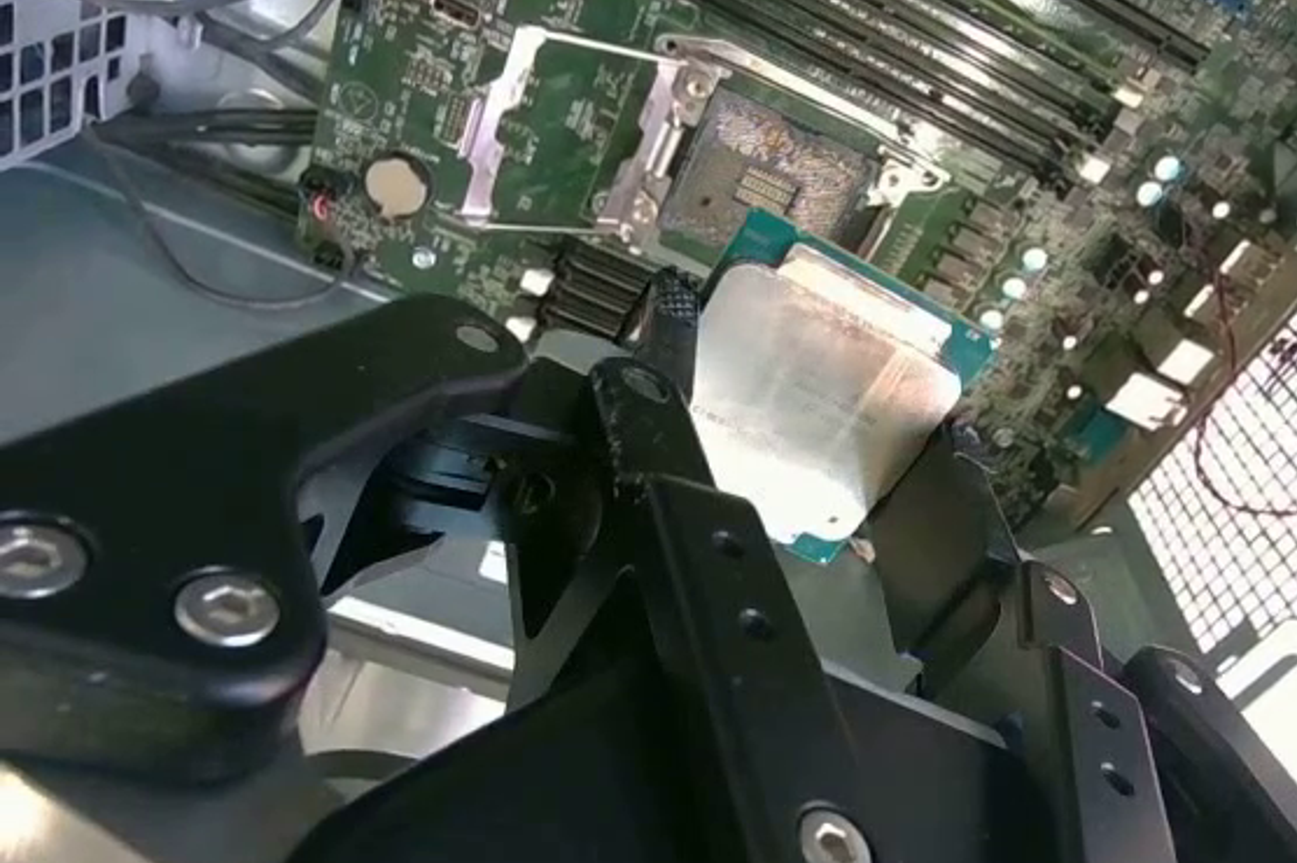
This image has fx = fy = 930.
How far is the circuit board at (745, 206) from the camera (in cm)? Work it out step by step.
Physical size ~ 31.7 cm
Edges: (309, 206), (1272, 206)
Size in the image = 1272 - 309 = 963 px
Depth = focal length * physical size / size in the image = 930 * 31.7 / 963 = 30.6 cm
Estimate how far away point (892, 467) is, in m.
0.15
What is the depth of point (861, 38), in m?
0.28
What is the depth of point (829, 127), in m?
0.30
